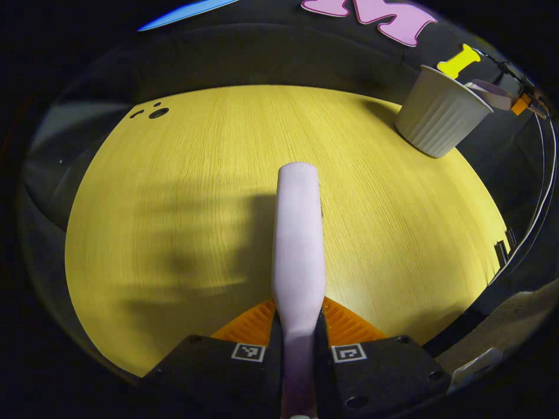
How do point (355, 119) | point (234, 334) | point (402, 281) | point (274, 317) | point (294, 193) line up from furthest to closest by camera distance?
point (355, 119) → point (402, 281) → point (294, 193) → point (274, 317) → point (234, 334)

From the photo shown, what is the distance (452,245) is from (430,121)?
317 millimetres

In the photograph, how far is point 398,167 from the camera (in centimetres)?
31.0

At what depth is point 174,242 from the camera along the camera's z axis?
19.7 cm

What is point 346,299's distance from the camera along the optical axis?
0.18 metres

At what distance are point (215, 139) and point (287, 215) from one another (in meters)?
0.25

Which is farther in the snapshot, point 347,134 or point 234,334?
point 347,134

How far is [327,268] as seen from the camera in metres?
0.20

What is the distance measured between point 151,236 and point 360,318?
0.24 meters

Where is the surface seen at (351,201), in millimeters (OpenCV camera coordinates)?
(101, -13, 252)

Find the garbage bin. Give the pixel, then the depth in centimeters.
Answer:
[441,119], 25.4 centimeters

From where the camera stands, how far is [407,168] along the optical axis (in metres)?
0.31

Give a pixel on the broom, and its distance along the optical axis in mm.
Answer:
(298, 233), 119 mm

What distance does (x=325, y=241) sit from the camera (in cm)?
21.8

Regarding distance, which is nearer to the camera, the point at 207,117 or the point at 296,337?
the point at 296,337

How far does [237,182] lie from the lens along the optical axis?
24.9 centimetres

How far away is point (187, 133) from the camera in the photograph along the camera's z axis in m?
0.30

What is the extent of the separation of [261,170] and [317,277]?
7.82 inches

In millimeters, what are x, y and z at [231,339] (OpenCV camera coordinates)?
(-28, 79, 77)
